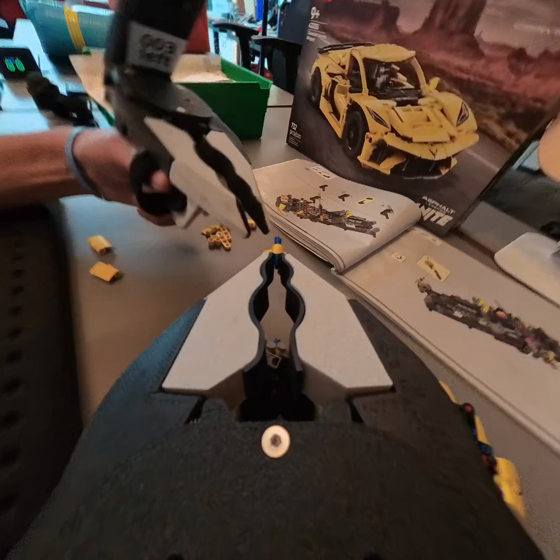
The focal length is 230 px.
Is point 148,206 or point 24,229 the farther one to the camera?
point 24,229

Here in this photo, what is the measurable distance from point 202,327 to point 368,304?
219mm

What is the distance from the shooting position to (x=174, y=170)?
0.501 feet

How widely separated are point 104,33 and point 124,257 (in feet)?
3.013

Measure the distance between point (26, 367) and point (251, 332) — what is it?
0.186 metres

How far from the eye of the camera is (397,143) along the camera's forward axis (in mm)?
360

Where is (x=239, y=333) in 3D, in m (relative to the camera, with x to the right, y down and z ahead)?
(-0.014, 0.018, 0.080)

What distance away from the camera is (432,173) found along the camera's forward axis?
34.1cm

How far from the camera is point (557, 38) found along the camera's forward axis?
0.223 m

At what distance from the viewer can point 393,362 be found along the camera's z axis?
71 millimetres

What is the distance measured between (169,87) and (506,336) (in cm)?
40.2

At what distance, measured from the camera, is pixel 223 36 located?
11.615 feet

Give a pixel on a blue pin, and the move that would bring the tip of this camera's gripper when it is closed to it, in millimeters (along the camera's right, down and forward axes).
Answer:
[278,240], offset (0, -10, -3)

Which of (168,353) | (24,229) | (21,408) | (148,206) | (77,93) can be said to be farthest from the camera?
(77,93)

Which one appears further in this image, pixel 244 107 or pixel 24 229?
pixel 244 107

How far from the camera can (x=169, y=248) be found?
0.910 feet

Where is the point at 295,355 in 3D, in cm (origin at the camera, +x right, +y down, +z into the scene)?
(0.5, 2.3, 7.3)

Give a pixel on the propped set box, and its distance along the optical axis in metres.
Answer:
(424,106), 0.318 metres

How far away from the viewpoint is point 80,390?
0.566ft
